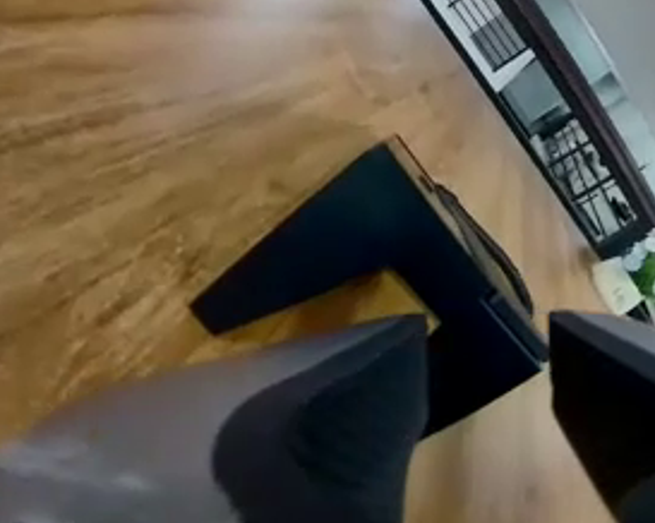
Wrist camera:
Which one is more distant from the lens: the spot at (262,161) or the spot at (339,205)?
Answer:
The spot at (262,161)
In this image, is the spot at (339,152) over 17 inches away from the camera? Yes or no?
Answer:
No
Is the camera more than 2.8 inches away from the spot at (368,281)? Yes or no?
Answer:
Yes
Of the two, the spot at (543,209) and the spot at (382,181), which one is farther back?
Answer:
The spot at (543,209)
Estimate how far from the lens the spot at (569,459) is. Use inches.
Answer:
12.7 inches
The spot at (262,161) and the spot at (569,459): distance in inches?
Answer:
15.5 inches
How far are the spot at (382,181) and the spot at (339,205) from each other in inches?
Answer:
0.7 inches
